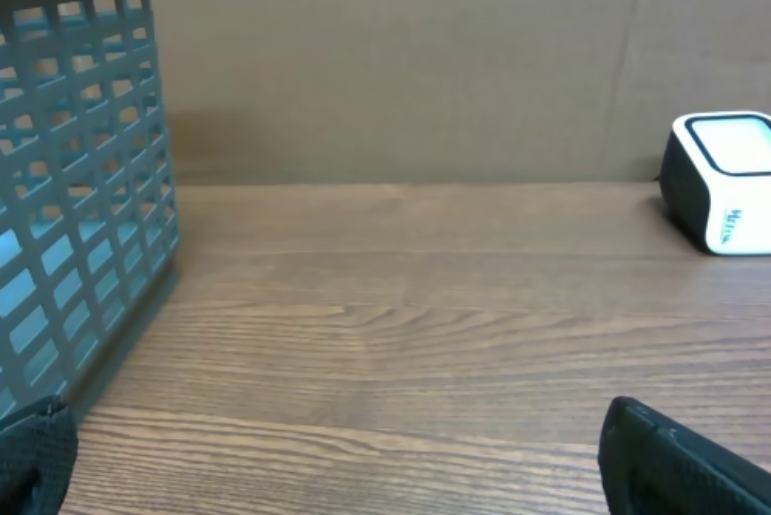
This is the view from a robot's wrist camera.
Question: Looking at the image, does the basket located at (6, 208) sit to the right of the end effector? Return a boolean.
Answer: False

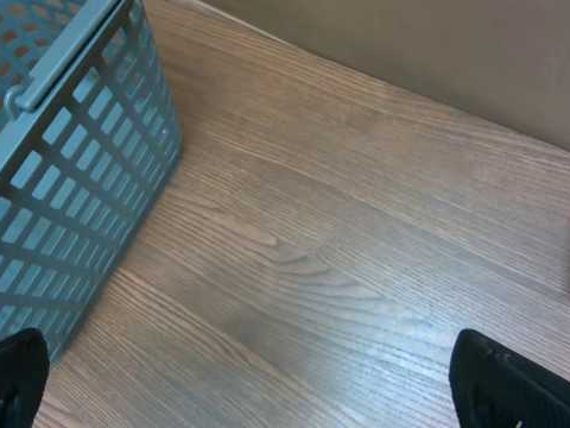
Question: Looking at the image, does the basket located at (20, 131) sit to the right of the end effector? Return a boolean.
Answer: False

